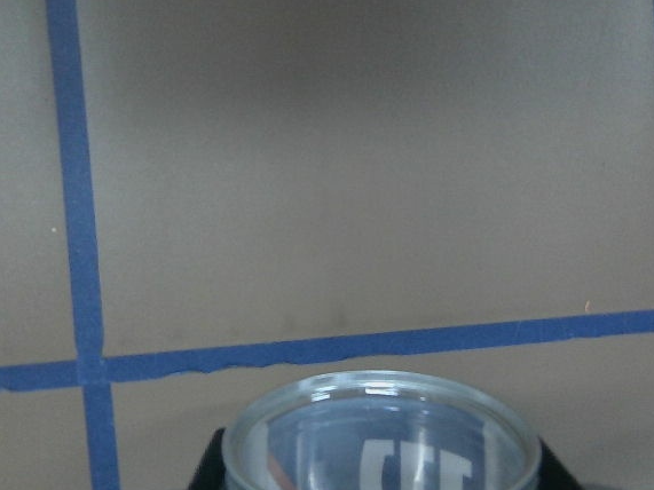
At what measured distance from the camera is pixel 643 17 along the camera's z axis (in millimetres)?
220

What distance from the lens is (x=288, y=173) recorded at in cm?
20.2

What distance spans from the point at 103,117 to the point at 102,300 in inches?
2.61

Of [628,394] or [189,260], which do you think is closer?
[189,260]

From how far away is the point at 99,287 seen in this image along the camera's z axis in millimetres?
193

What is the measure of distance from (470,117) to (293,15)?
0.078 m

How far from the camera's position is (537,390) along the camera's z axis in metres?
0.218

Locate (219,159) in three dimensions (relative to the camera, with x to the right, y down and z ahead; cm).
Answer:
(-4.0, -3.2, 19.8)

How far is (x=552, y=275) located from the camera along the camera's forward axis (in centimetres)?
21.7

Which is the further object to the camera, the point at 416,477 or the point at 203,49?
the point at 203,49

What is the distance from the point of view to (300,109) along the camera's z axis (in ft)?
0.662

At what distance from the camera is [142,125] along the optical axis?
7.64 inches

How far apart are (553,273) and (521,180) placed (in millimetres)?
40

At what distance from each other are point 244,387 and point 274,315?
3.0cm

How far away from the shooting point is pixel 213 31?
197 mm

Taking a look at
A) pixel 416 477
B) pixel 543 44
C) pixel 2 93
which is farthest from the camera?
pixel 543 44

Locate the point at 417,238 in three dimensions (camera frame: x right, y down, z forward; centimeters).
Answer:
(3.6, -0.2, 20.9)

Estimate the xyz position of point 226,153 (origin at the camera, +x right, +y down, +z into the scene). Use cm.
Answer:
(-3.7, -3.4, 19.8)

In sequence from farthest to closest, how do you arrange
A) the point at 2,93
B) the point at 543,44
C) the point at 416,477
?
the point at 543,44, the point at 2,93, the point at 416,477

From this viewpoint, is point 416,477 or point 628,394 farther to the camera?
point 628,394

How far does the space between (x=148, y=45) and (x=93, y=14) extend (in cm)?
2.1

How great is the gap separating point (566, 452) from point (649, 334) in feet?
0.202

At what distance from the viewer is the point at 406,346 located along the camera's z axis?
0.209 m
